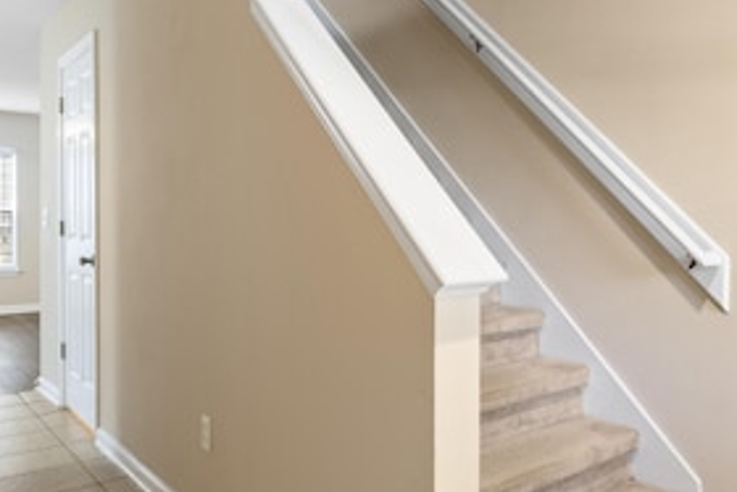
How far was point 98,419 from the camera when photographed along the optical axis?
379 cm

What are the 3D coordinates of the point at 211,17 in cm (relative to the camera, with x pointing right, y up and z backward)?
(-48, 77, -245)

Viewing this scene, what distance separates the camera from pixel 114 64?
346 cm

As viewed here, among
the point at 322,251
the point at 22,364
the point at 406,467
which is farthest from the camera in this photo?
the point at 22,364

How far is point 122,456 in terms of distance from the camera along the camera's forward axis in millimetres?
3410

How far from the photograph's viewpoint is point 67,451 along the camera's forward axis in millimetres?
3747

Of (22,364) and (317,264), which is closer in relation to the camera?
(317,264)

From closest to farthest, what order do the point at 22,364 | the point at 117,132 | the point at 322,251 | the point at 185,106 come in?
the point at 322,251 < the point at 185,106 < the point at 117,132 < the point at 22,364

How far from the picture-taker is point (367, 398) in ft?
5.43

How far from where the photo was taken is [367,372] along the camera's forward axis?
65.1 inches

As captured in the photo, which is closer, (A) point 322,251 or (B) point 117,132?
(A) point 322,251

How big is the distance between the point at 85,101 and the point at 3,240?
591cm

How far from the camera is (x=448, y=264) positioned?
4.62 ft

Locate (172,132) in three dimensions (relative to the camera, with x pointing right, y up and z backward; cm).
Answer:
(-68, 43, -279)

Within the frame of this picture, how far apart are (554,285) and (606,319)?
0.92ft

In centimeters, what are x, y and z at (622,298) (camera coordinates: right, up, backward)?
(90, -19, -226)

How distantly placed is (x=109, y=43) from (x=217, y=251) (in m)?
1.61

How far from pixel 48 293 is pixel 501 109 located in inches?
128

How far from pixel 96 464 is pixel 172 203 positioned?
1.41 m

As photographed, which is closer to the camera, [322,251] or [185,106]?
[322,251]

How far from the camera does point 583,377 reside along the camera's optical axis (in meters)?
2.37

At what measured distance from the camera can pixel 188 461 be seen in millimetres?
2718

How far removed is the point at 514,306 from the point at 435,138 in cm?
96
